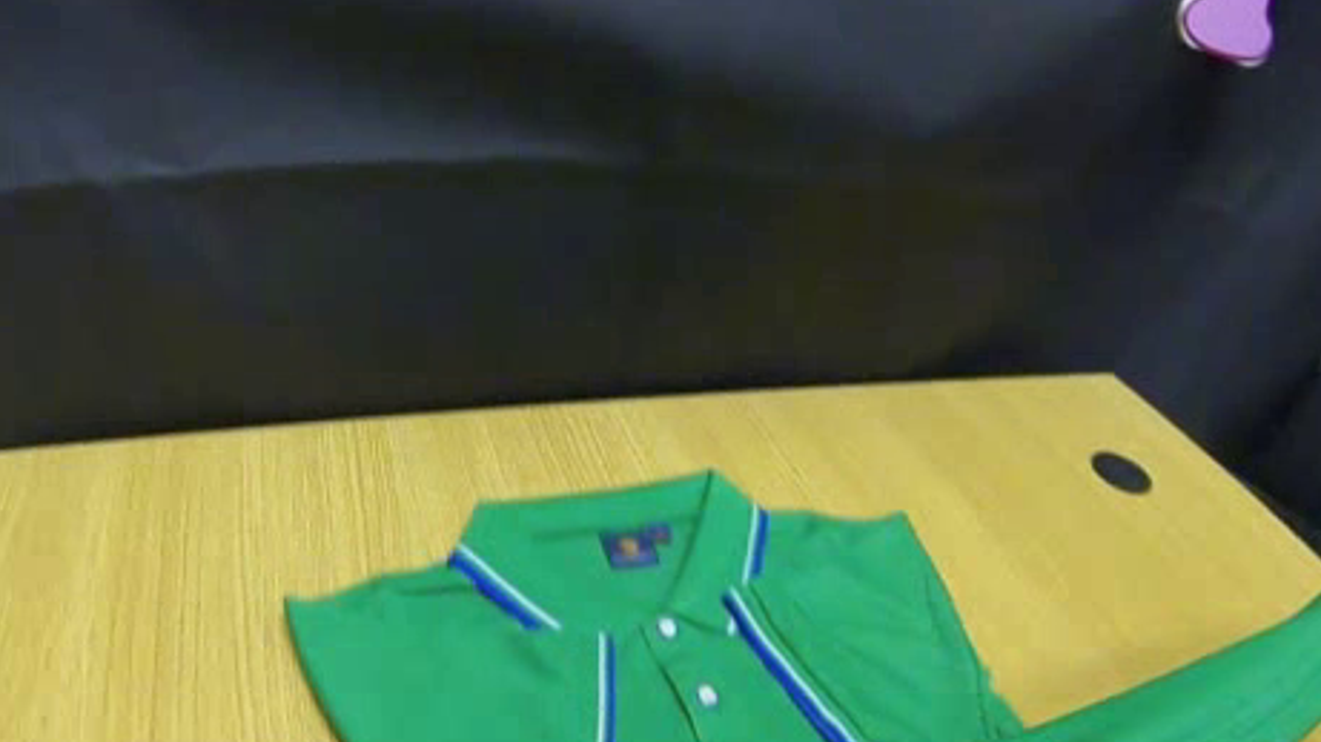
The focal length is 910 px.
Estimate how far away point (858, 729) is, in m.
0.380
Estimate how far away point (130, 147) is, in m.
0.406
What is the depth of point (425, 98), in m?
0.431
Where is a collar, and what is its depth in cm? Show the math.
Pixel: (531, 540)
Edge pixels: (454, 550), (755, 550)
Size in pixels = 755 - 454 = 301 px
Actual size ≈ 15.6 cm
Distance = focal length * actual size / size in pixels = 910 * 15.6 / 301 = 47.2 cm
